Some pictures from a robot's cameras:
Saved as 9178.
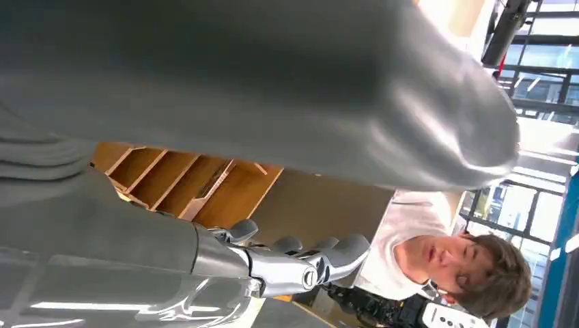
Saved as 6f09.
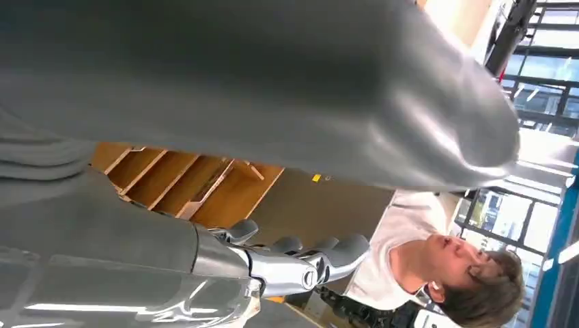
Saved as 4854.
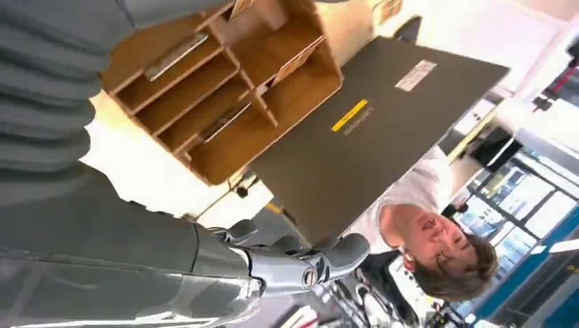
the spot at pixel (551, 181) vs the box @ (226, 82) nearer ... box @ (226, 82)
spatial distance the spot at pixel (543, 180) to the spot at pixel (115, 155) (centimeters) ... 547.9
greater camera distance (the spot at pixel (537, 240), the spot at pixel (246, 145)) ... spot at pixel (537, 240)
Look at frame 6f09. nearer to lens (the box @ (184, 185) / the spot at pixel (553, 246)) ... box @ (184, 185)
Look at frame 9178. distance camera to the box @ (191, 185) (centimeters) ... 29.8
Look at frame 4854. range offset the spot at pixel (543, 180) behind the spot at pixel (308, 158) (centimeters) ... 375.0
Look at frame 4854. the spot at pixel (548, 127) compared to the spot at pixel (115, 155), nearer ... spot at pixel (115, 155)
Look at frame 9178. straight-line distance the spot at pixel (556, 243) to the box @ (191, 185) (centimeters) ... 546.8
